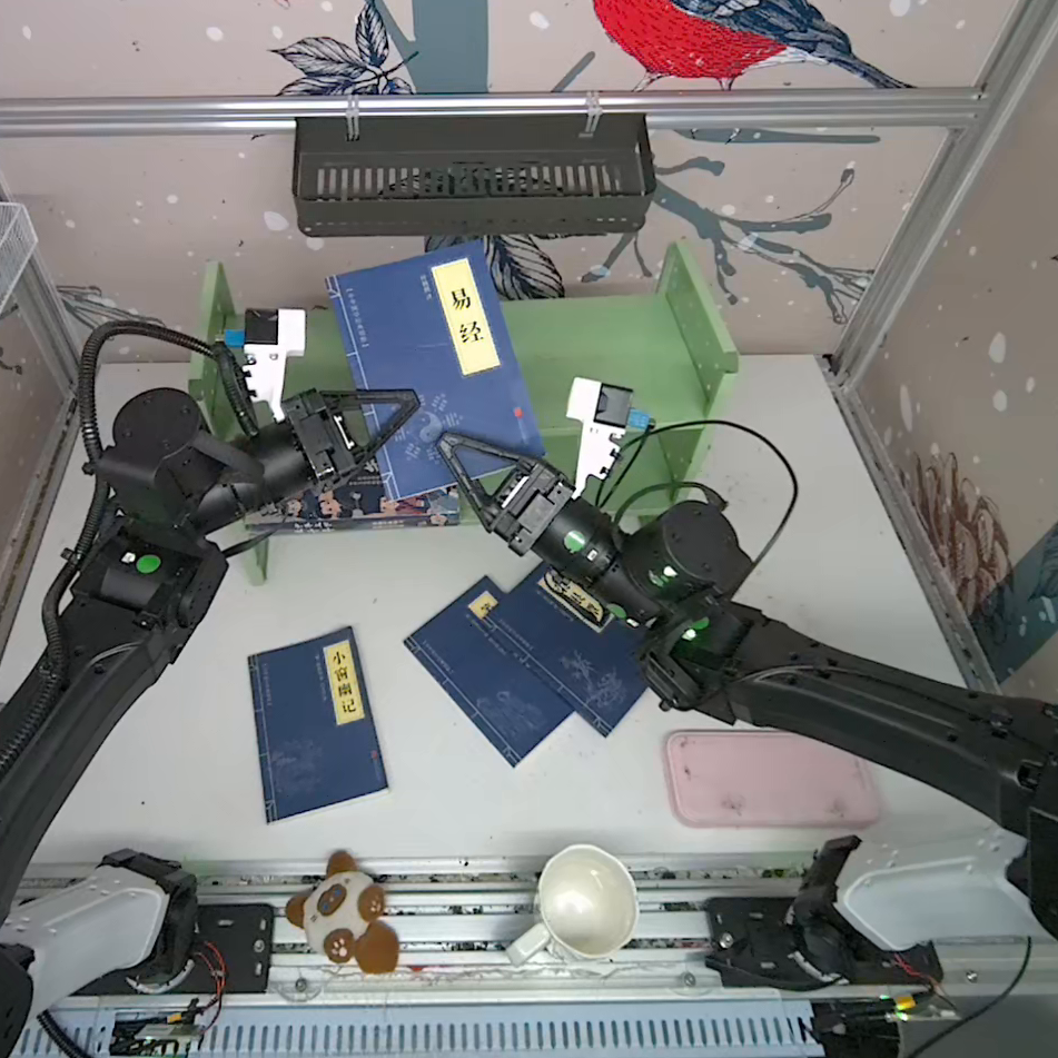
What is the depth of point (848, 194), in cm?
104.9
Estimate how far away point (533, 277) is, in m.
1.164
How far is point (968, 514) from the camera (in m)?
0.992
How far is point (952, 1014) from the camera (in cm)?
69.0
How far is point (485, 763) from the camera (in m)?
0.856
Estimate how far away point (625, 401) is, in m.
0.606
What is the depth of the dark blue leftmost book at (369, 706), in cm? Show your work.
Physical size ≈ 17.9 cm
Edge pixels: (350, 624), (388, 787)
Size in pixels = √((388 − 350)² + (787 − 624)²) = 167 px
Focal length ≈ 810 px
Depth = focal length × physical size ÷ size in pixels = 810 × 17.9 ÷ 167 = 86.8 cm
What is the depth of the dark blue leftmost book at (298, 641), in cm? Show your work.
Physical size ≈ 12.2 cm
Edge pixels: (247, 658), (350, 624)
Size in pixels = √((350 − 247)² + (658 − 624)²) = 108 px
Depth = focal length × physical size ÷ size in pixels = 810 × 12.2 ÷ 108 = 91.5 cm
